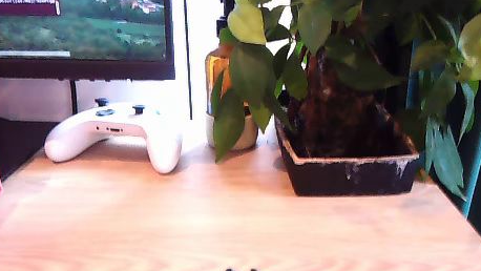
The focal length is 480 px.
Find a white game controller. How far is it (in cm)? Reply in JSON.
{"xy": [117, 130], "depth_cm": 55.4}
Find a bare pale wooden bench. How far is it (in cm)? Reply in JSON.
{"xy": [207, 243], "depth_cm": 40.7}
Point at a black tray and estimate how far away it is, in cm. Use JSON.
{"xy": [348, 165], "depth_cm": 45.9}
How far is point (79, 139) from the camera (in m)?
0.552
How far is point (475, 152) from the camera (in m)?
0.567
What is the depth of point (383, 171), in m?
0.465
